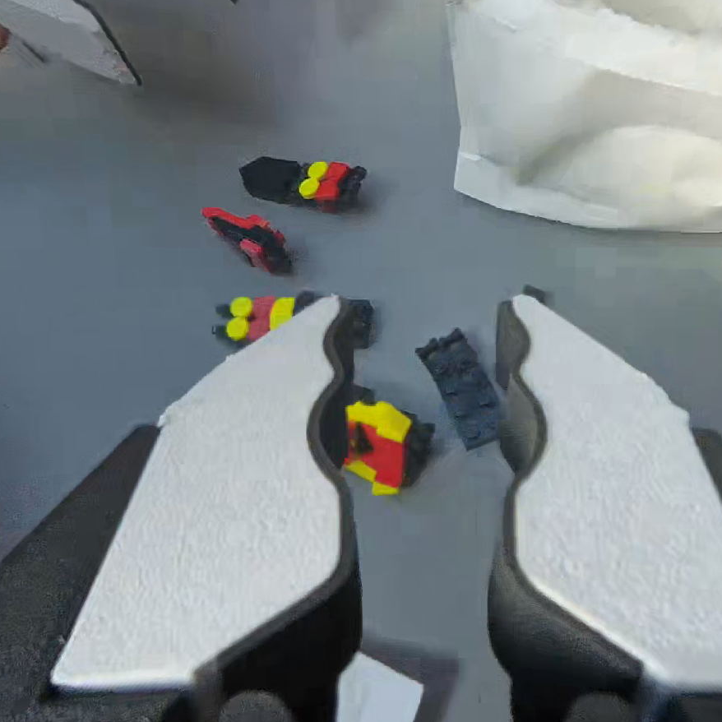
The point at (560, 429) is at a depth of 9.0 centimeters.
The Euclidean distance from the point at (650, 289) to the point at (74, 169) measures 23.7 centimeters.
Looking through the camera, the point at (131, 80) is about 24.4 centimeters away.
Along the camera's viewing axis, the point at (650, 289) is 21.2 centimeters out.
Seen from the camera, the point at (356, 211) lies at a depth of 25.2 centimeters.
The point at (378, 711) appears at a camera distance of 17.6 centimeters.
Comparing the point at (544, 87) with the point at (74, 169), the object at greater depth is the point at (74, 169).
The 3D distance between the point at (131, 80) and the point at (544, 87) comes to 14.9 centimeters.
